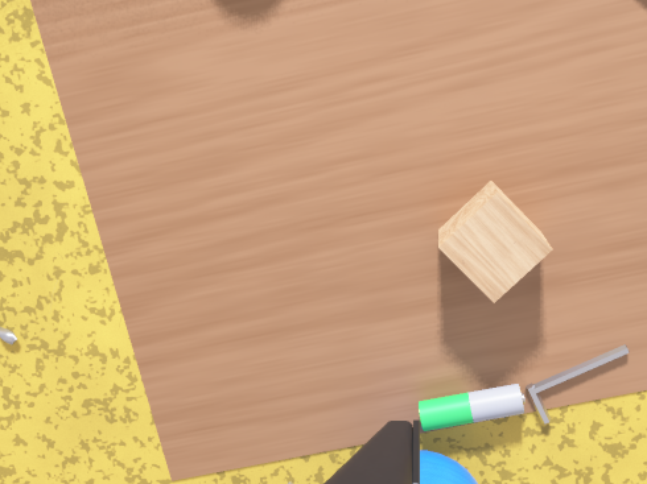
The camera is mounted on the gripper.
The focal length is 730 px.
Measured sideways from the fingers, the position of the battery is 0.006 meters to the left.
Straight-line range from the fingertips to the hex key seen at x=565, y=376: 0.230 meters.
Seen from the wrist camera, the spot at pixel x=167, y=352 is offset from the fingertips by 0.157 meters to the left.
